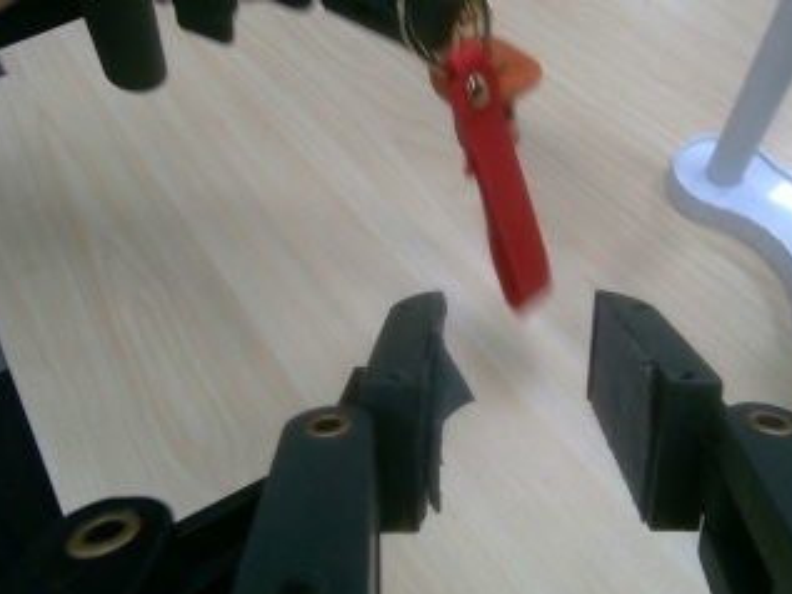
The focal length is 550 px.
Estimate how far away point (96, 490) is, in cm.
23.8
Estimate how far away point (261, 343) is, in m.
0.27
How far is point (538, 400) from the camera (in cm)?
25.2
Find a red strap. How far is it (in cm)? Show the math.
Pixel: (515, 240)
Opposite edges: (478, 178), (519, 167)
Span in pixels = √((519 − 478)² + (178 − 167)²) = 42 px
Real span ≈ 1.4 cm
Distance from the camera = focal length × real span ÷ span in pixels = 550 × 1.4 ÷ 42 = 18.3 cm
